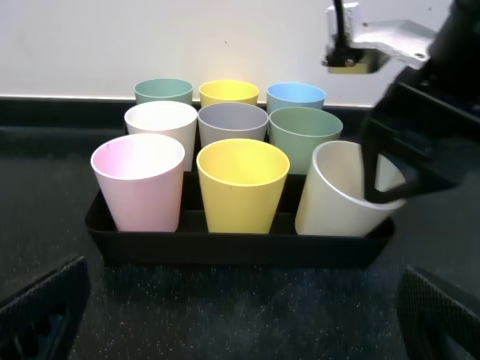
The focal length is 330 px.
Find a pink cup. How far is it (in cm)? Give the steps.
Position in the image: (138, 160)
Edges: (138, 134), (138, 230)
Size in pixels = 230 - 134 = 96 px
Actual size ≈ 8.3 cm
Distance = focal length · actual size / size in pixels = 330 · 8.3 / 96 = 28.5 cm
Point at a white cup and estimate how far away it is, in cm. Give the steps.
Position in the image: (165, 118)
Edges: (138, 105), (194, 143)
Size in pixels = √((194 - 138)² + (143 - 105)²) = 68 px
Actual size ≈ 7.7 cm
Distance = focal length · actual size / size in pixels = 330 · 7.7 / 68 = 37.4 cm
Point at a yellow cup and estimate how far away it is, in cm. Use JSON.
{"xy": [243, 164], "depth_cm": 30.3}
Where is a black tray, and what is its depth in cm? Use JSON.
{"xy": [283, 248], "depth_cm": 26.5}
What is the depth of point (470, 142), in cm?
18.8
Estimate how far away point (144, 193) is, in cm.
25.1
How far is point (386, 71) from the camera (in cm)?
45.2
